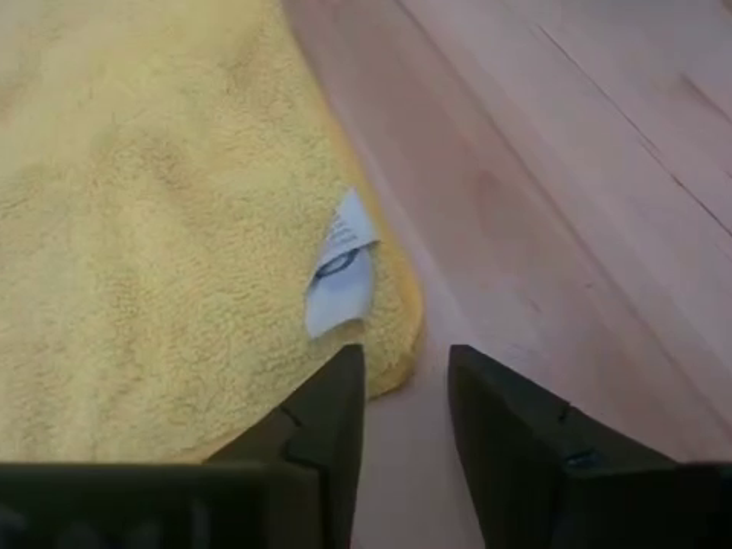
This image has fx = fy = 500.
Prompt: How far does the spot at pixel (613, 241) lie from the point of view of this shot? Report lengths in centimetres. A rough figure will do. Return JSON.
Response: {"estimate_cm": 12}

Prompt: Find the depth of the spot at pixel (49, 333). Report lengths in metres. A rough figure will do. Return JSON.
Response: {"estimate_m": 0.13}

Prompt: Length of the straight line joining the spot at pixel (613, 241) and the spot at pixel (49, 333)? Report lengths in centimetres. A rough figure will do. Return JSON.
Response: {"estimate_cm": 15}

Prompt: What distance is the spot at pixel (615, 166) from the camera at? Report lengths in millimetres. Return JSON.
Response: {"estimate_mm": 128}

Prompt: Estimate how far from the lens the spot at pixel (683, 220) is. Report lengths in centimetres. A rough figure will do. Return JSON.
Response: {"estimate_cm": 12}

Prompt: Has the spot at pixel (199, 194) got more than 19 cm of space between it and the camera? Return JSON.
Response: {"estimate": false}

